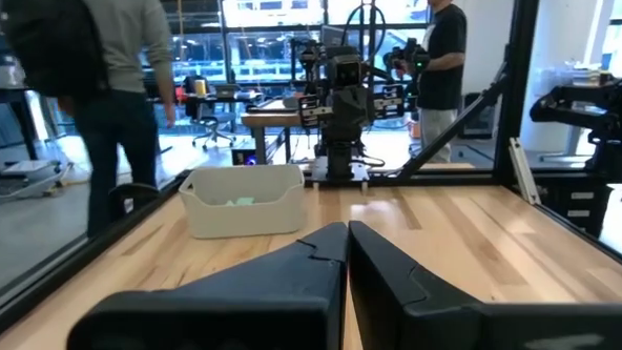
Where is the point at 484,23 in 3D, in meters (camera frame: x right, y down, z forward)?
(2.076, -1.806, 4.033)

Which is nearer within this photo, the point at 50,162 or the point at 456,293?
the point at 456,293

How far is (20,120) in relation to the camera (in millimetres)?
3842

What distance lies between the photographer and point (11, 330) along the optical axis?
352 millimetres

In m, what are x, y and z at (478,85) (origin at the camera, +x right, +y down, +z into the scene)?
(2.087, -1.112, 4.212)

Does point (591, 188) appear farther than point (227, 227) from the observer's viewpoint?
Yes

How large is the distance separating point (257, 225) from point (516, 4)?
65.4 centimetres

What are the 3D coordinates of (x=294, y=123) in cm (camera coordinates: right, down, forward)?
(-9.6, -30.3, 201.4)

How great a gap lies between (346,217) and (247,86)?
4.088m

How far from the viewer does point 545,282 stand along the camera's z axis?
41.0cm

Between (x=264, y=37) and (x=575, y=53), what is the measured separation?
3.546 metres

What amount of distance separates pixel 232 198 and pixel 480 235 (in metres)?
0.447

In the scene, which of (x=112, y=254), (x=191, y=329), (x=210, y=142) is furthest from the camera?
(x=210, y=142)

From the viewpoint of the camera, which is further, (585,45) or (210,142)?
(210,142)

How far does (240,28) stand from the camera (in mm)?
4399

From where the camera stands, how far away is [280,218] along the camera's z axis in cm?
54.1

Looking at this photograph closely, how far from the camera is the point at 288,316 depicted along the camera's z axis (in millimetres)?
35

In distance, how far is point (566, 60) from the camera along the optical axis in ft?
11.894

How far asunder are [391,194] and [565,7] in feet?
13.694

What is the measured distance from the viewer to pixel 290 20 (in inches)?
173.99

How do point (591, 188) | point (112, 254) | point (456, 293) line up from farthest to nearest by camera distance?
point (591, 188)
point (112, 254)
point (456, 293)

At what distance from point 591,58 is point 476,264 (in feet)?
14.358

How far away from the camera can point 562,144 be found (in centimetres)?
370.6
